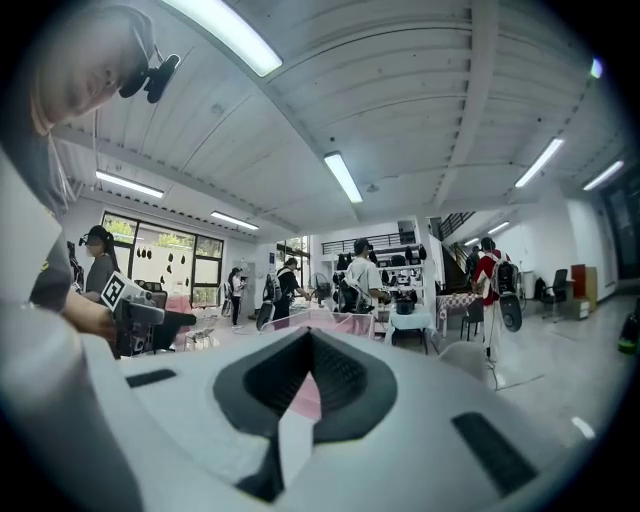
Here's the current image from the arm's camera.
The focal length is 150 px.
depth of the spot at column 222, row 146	153 centimetres
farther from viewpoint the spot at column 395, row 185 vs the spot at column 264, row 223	The spot at column 264, row 223
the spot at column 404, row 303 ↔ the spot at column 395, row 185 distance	209 centimetres
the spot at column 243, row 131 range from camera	137 centimetres
